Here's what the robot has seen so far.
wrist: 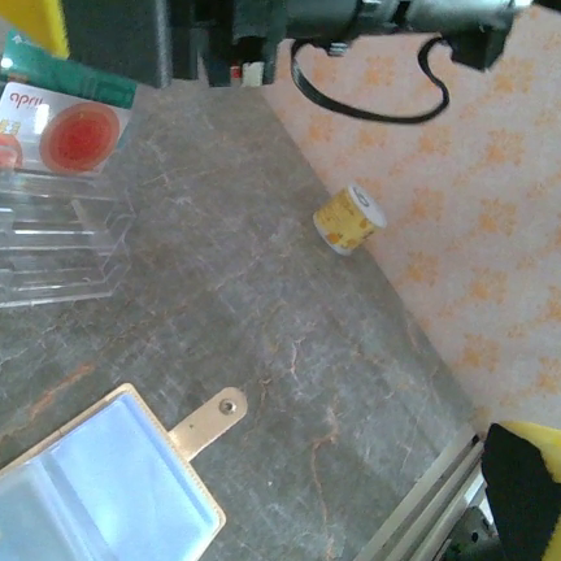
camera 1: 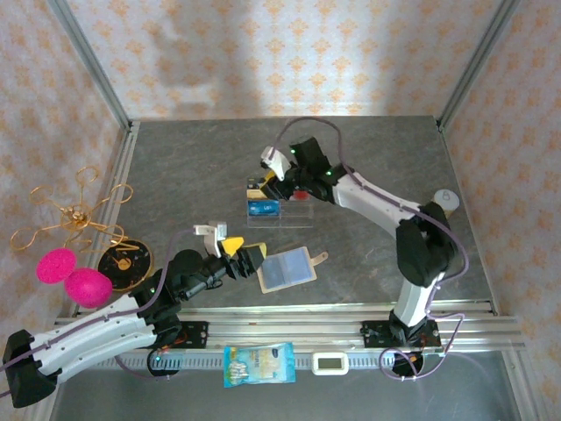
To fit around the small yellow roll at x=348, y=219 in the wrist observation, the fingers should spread 3.3 inches.
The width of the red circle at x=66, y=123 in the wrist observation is 2.1 inches.
